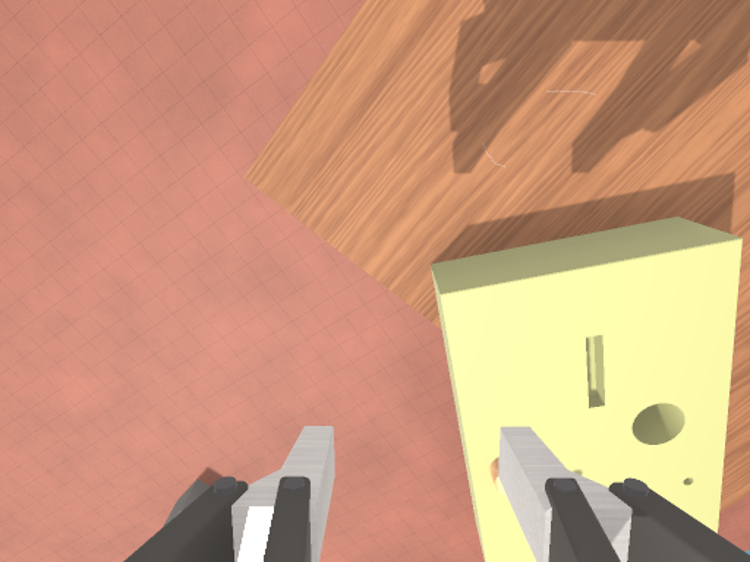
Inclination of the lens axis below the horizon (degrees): 70
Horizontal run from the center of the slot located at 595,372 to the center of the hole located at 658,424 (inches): 2
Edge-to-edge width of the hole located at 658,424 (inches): 1
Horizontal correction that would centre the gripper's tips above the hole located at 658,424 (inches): 6
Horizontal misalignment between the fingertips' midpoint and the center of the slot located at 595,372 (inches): 4
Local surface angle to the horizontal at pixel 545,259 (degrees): 90
